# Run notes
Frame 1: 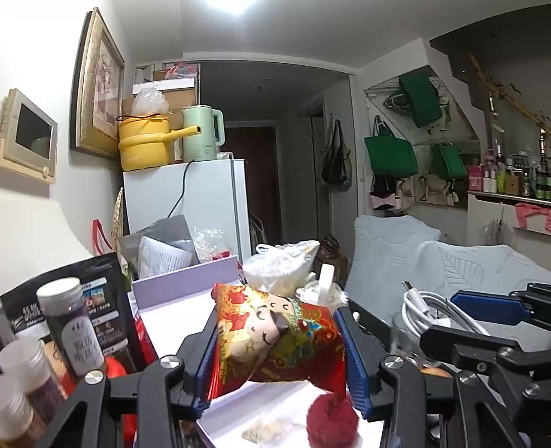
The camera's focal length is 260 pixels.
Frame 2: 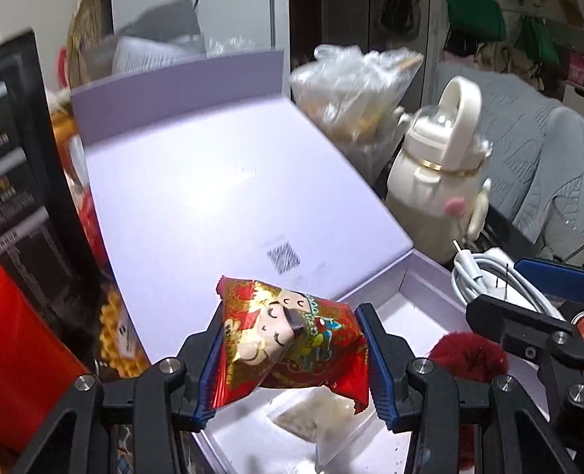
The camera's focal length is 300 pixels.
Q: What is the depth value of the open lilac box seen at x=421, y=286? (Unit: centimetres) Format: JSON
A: {"result_cm": 25.2}
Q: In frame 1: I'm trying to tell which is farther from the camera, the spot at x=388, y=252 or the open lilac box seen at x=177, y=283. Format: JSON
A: {"result": "spot at x=388, y=252"}
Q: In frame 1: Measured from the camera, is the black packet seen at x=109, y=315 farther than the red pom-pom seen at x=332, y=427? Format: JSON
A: {"result": true}
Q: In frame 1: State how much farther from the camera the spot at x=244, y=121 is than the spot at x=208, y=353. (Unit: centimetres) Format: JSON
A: {"result_cm": 373.7}
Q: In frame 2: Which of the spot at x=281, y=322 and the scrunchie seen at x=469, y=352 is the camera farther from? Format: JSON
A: {"result": "scrunchie seen at x=469, y=352"}
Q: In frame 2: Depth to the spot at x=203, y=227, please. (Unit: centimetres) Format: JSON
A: {"result_cm": 20.8}
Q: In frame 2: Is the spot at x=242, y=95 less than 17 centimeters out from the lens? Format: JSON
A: {"result": false}
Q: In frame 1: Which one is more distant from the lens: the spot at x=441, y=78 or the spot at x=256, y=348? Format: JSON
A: {"result": "spot at x=441, y=78"}
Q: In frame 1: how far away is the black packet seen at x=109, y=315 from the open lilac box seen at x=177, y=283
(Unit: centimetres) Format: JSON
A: {"result_cm": 15.5}
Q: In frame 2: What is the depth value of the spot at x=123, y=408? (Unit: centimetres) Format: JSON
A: {"result_cm": 6.2}
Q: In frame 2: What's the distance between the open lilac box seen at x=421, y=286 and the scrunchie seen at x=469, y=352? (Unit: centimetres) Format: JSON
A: {"result_cm": 8.6}
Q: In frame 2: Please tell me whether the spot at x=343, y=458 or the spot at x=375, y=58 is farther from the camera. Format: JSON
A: {"result": "spot at x=375, y=58"}
